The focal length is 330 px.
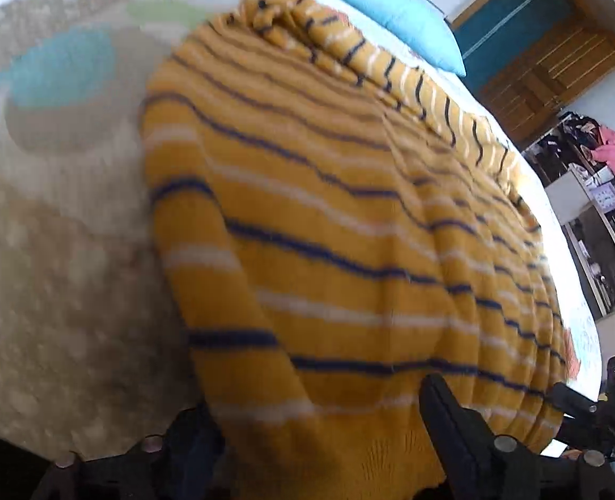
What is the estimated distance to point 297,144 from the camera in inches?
5.56

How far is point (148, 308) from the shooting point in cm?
8.6

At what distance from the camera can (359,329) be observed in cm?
11.0

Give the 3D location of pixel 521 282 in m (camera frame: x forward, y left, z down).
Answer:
(0.208, -0.162, 0.020)

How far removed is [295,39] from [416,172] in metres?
0.145

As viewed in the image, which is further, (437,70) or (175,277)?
(437,70)

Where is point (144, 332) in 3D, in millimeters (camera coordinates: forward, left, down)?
(83, 47, 22)

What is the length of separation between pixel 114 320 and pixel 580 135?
2626 millimetres

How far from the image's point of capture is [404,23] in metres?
0.566

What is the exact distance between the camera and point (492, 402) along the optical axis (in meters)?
0.135

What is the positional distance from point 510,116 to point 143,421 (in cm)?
324.1

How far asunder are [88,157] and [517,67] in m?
3.667

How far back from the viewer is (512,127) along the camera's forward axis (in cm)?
232.5

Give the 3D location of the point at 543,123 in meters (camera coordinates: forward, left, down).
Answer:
(2.049, -1.910, -1.135)

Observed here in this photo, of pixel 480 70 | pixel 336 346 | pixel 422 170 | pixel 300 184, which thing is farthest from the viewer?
pixel 480 70

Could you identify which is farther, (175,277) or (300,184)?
(300,184)

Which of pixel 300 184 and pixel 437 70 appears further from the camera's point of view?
pixel 437 70

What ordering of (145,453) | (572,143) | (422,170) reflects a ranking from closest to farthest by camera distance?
(145,453) → (422,170) → (572,143)

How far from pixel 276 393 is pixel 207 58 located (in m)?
0.165

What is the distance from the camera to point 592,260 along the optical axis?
1260 millimetres

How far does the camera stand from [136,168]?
9.9cm

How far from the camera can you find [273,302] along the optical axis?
0.098 metres

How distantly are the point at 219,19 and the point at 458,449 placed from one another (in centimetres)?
27.5
